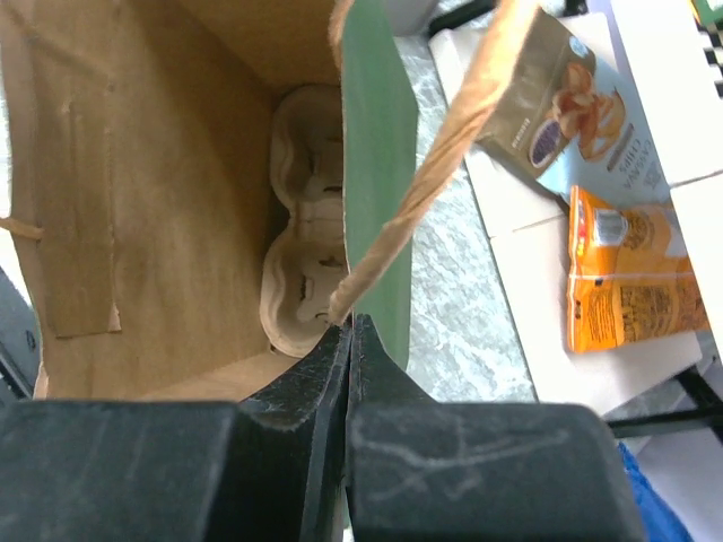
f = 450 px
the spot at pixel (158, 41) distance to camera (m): 0.218
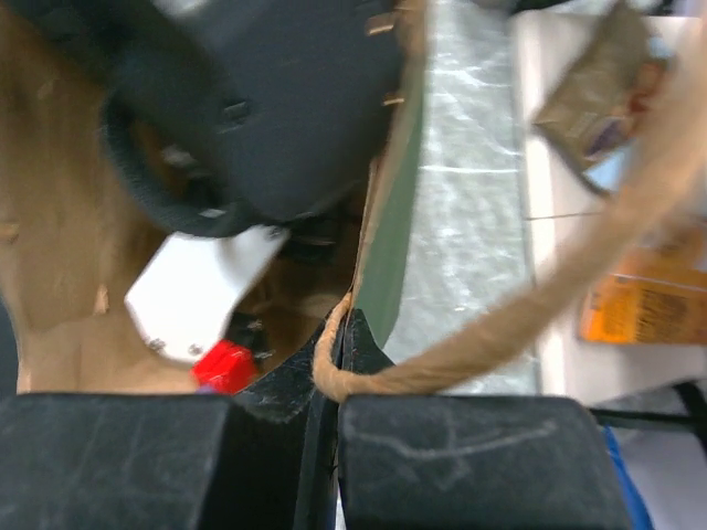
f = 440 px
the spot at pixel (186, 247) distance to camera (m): 0.196
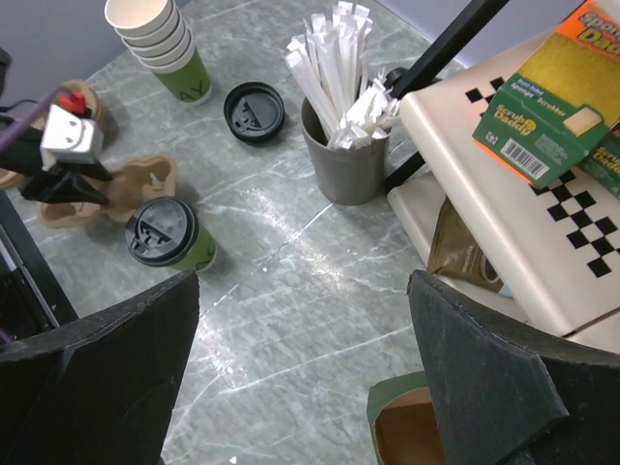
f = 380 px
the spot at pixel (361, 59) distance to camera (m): 0.415
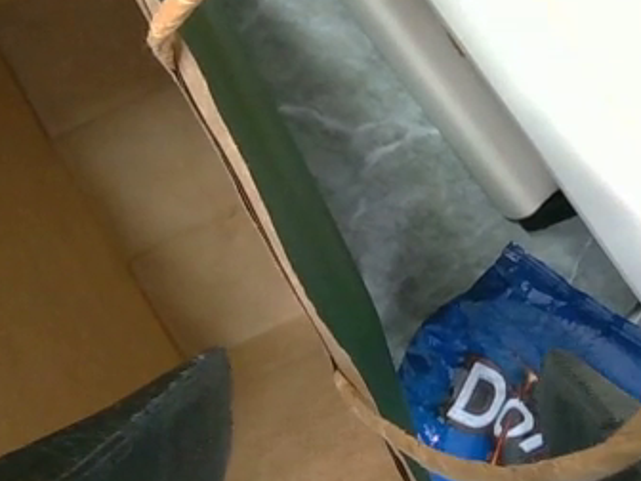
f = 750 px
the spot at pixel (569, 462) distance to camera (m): 0.095
